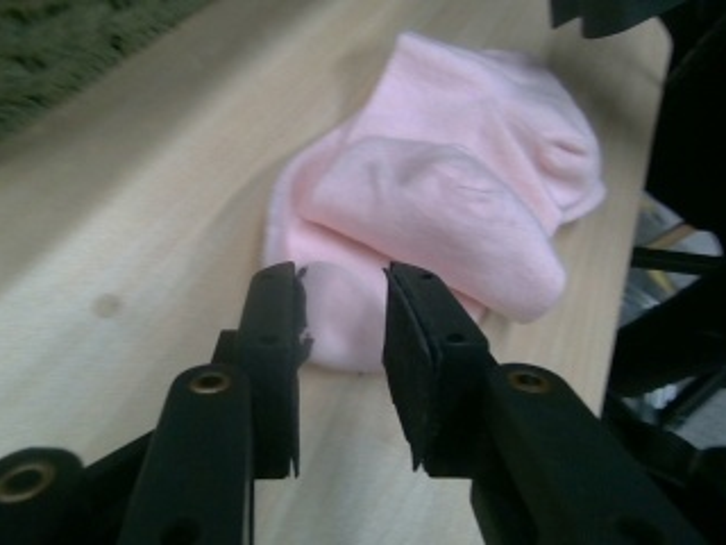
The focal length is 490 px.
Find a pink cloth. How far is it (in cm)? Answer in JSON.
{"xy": [441, 187], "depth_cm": 12.5}
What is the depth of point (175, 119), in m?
0.147
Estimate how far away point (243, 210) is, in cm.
14.5
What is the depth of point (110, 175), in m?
0.132
